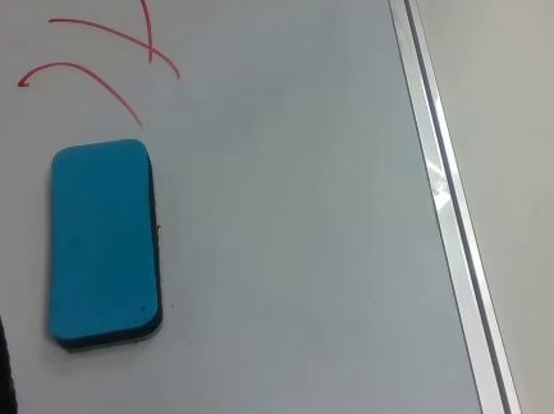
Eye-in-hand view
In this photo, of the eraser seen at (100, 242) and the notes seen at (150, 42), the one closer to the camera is the eraser.
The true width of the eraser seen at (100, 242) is 2.1 inches.
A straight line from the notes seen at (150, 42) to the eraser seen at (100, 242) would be 6.9 inches long.
